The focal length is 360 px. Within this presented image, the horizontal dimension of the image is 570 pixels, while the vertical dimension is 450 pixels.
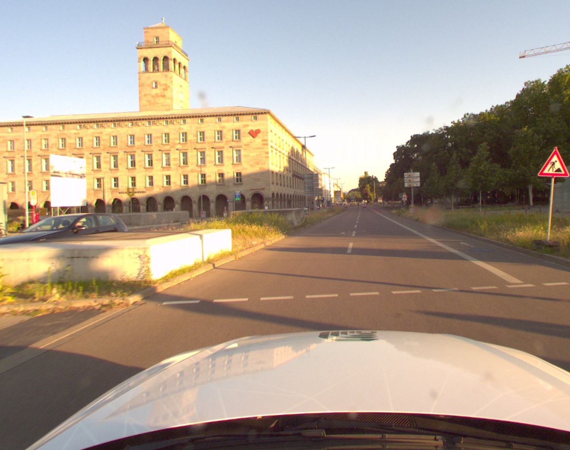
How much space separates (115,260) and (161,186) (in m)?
70.8

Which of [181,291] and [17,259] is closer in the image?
[181,291]

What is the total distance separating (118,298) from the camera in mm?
6031

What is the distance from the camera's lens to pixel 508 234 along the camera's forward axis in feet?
37.6

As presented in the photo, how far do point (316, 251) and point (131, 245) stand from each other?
19.3 ft

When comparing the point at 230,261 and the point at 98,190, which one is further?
the point at 98,190

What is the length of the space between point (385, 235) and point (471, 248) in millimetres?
6317

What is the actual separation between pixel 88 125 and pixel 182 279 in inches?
3182

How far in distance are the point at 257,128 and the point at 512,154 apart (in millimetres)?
56394

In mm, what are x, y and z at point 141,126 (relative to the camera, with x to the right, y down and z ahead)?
(-27622, -19299, 74448)

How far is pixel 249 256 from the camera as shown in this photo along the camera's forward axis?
11046mm

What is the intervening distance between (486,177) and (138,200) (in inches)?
2608

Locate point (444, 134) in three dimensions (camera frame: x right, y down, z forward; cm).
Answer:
(2813, -1557, 5778)

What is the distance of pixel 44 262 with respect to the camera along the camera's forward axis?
734cm

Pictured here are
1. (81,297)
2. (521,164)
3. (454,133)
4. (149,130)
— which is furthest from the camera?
(149,130)

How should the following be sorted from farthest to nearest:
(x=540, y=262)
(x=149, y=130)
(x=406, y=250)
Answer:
(x=149, y=130), (x=406, y=250), (x=540, y=262)

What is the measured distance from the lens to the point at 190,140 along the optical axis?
7255 centimetres

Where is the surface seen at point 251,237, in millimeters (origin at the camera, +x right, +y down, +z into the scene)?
(-1279, 496, 15592)

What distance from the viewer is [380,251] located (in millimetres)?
11321

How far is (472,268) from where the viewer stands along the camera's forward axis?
24.8ft

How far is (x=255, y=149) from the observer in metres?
69.9

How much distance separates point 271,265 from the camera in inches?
367
